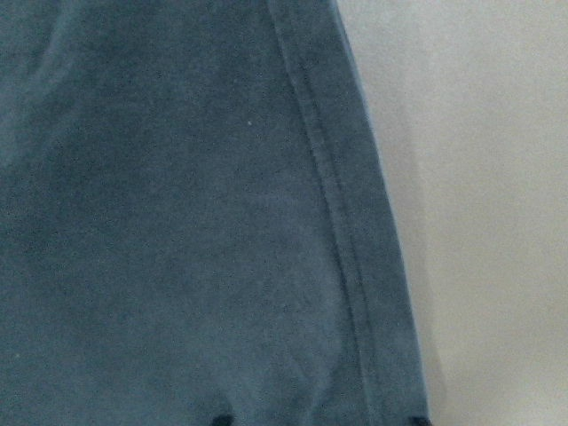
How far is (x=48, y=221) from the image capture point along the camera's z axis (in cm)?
15.7

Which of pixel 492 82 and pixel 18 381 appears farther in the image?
pixel 18 381

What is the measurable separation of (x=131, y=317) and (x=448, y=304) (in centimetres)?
11.7

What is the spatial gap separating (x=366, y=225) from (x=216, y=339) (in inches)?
2.73

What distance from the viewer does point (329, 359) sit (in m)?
0.148

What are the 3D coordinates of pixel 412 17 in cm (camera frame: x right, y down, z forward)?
(4.4, -6.7, 14.2)

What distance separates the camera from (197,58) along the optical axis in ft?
0.472

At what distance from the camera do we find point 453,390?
0.148 m

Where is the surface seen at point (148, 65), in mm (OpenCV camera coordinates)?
(-49, -52, 146)

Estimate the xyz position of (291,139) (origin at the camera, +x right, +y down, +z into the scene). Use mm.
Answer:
(2, -25, 142)

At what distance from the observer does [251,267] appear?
149 millimetres

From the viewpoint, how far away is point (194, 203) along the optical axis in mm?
150

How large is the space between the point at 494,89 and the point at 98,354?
6.85 inches

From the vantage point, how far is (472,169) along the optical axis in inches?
5.60

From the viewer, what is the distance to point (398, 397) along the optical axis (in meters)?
0.146

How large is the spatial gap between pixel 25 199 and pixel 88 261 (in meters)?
0.033

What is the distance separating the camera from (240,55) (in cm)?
14.1

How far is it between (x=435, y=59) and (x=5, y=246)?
6.82 inches

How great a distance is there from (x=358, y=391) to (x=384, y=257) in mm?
50
